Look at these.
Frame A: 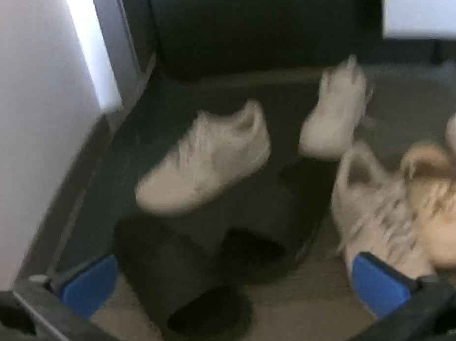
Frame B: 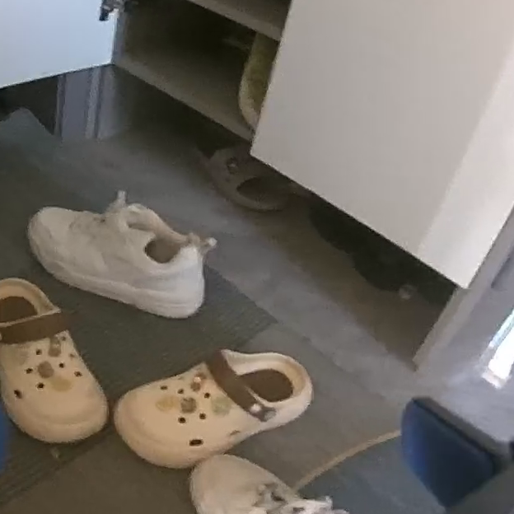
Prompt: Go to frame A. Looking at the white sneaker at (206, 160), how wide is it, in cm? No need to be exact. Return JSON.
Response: {"estimate_cm": 13}

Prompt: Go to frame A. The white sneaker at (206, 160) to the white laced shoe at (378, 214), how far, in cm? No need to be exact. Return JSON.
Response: {"estimate_cm": 32}

